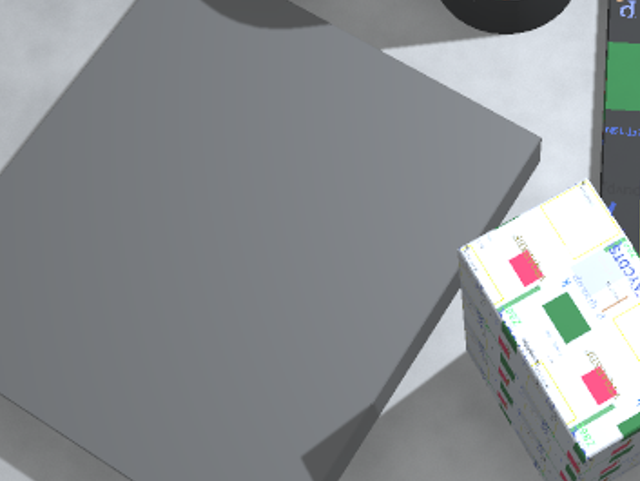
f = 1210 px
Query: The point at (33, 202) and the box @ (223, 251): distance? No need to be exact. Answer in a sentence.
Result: The box @ (223, 251) lies at a distance from the point at (33, 202) of about 11 cm.
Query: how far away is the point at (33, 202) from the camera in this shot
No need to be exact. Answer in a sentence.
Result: The point at (33, 202) has a depth from the camera of 66 cm.
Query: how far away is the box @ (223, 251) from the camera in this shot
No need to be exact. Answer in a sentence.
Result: As far as I can tell, the box @ (223, 251) is 64 cm from the camera.
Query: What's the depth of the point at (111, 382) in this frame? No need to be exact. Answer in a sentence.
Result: The depth at the point at (111, 382) is 62 cm.
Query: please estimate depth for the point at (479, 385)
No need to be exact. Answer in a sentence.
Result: Relative to the camera, the point at (479, 385) sits at a depth of 63 cm.
